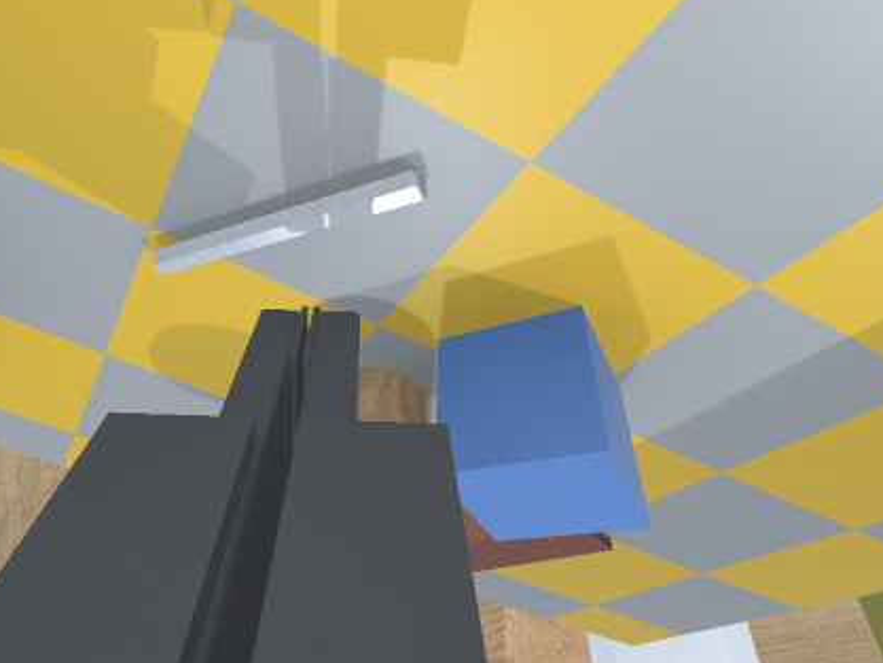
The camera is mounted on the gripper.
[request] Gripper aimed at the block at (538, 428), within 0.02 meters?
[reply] nope
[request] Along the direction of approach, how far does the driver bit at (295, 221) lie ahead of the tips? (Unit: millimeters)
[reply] 19 millimeters in the pointing direction.
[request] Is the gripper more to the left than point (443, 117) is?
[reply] yep
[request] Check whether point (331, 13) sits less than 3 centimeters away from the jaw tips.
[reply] nope
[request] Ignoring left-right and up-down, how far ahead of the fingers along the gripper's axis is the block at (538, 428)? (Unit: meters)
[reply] Around 0.005 meters to go.
